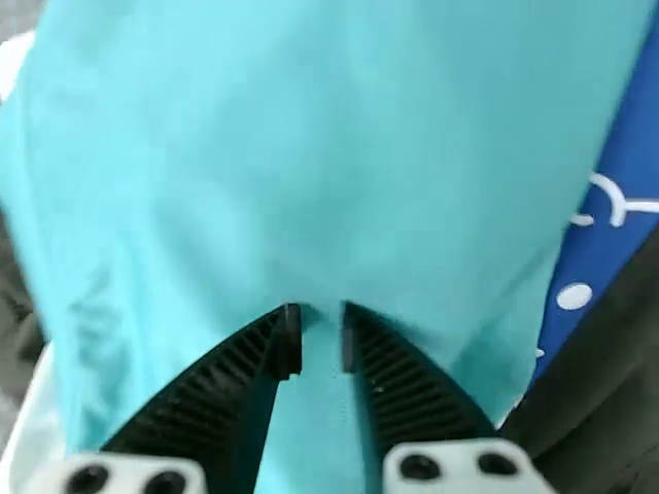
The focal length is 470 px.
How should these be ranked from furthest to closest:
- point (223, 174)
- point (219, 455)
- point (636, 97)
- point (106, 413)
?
1. point (106, 413)
2. point (223, 174)
3. point (636, 97)
4. point (219, 455)

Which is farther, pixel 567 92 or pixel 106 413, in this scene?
pixel 106 413

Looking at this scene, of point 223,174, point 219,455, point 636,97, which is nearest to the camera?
point 219,455

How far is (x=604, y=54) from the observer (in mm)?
114

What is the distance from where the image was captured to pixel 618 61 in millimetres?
114

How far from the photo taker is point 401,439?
8.1 centimetres

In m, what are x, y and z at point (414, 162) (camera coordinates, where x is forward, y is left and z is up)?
(0.123, -0.026, 0.021)

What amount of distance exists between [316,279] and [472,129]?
6.1 cm

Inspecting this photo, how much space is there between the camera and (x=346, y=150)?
0.421ft

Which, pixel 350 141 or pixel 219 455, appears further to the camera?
pixel 350 141

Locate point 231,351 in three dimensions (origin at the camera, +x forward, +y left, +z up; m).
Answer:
(0.108, 0.020, -0.026)

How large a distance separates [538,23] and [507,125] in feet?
0.080

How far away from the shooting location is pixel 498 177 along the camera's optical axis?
0.119 metres

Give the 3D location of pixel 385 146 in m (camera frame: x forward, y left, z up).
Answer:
(0.125, -0.018, 0.025)

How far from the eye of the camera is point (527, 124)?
11.8 cm

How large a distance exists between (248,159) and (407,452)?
3.69 inches

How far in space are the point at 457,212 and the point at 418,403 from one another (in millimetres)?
54

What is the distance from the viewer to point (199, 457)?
8.0 cm

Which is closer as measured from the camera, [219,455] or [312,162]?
[219,455]

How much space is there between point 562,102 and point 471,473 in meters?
0.092

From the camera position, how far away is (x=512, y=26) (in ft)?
0.371

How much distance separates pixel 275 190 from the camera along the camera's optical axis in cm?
13.8
